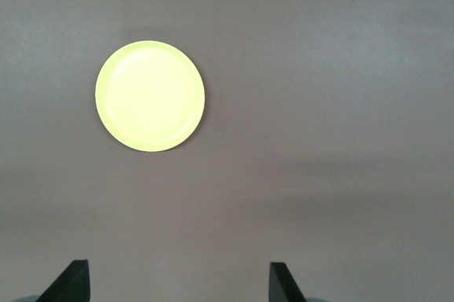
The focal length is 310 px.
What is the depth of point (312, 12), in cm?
51.3
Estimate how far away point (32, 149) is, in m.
0.55
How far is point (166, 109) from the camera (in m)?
0.54
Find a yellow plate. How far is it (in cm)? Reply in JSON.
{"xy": [150, 95], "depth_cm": 53.2}
